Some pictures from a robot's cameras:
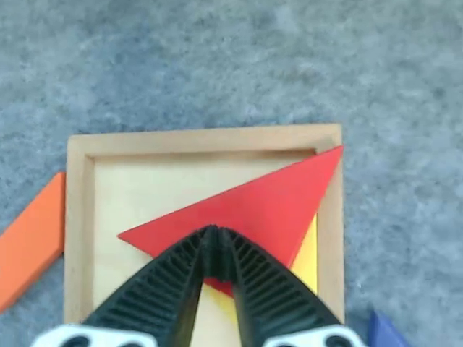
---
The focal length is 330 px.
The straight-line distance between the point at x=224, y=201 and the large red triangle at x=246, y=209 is 0.009 m.
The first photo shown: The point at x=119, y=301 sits 0.086 m from the camera.
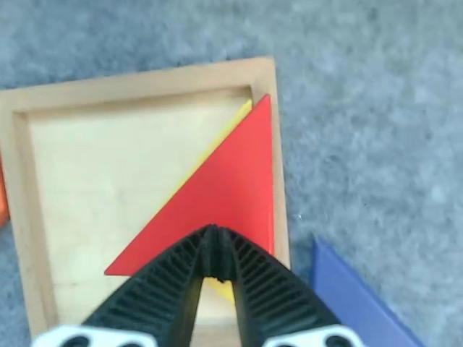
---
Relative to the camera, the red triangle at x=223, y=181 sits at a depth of 0.130 m.
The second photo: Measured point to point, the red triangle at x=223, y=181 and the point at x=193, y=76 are 0.043 m apart.
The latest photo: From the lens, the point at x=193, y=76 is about 0.127 m away.
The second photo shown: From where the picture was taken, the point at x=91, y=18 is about 0.136 m away.
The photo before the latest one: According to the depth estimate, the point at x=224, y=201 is 0.128 m from the camera.
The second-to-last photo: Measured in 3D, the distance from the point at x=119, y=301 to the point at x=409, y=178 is 0.114 m.
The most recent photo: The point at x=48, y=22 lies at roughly 0.138 m from the camera.
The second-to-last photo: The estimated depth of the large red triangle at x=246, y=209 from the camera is 0.126 m.
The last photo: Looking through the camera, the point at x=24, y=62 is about 0.142 m away.
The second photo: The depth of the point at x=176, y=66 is 0.134 m.
